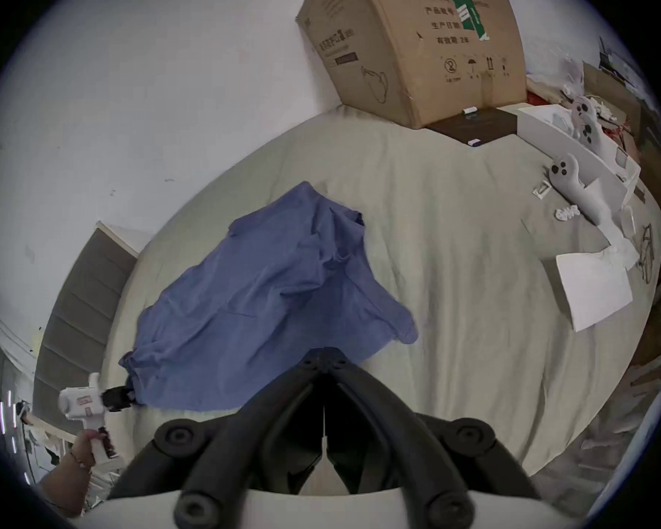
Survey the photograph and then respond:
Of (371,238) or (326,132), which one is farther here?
(326,132)

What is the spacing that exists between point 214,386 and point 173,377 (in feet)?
0.357

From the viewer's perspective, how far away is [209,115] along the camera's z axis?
26.36 inches

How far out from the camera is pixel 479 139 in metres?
0.302

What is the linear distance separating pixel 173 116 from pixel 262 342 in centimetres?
104.2

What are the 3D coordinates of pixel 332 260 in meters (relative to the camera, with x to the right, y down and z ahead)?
(0.003, -0.005, 0.260)

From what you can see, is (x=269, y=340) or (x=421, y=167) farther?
(x=421, y=167)

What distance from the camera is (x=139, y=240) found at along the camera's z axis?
3.102 ft

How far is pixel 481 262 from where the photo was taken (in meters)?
0.193

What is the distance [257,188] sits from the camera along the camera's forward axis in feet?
1.747

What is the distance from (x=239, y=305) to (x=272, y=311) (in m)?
0.068

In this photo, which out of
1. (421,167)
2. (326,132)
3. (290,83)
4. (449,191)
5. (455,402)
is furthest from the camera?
(290,83)

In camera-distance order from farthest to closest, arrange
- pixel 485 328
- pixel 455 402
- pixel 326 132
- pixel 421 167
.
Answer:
pixel 326 132, pixel 421 167, pixel 485 328, pixel 455 402

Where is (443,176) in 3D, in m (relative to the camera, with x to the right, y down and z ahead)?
(0.182, -0.140, 0.287)

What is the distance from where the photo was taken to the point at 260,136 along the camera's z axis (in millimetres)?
824

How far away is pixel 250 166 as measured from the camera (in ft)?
2.321

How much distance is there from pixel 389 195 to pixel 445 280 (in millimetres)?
166

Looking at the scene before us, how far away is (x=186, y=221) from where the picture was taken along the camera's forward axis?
705mm

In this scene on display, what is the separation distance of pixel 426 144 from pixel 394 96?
0.591 ft

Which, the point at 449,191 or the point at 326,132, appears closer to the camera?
the point at 449,191

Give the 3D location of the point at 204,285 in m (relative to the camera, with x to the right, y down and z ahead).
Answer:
(-0.242, 0.041, 0.356)

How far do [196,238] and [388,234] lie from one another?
1.800ft

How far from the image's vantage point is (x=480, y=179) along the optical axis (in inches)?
10.00
